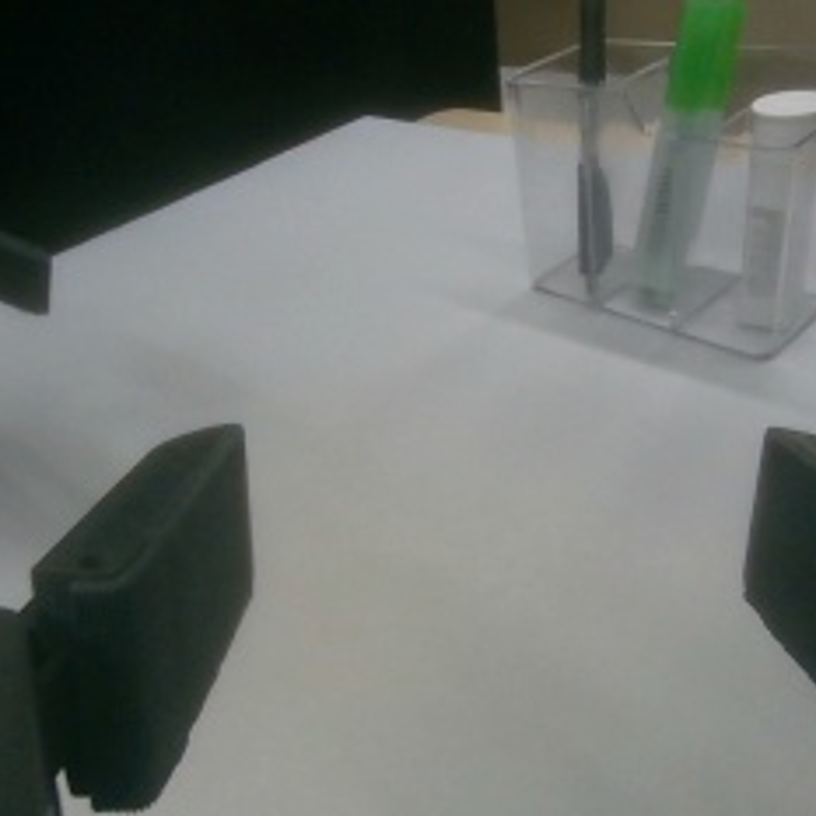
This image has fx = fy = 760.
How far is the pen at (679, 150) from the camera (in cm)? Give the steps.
True size ≈ 2.1 cm
Endpoints: (658, 147), (713, 157)
Size in pixels = √((713 - 658)² + (157 - 147)²) = 56 px
Depth = focal length · true size / size in pixels = 760 · 2.1 / 56 = 28.5 cm
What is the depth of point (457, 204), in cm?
48.2
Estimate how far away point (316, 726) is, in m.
0.21
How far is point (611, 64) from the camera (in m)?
0.34
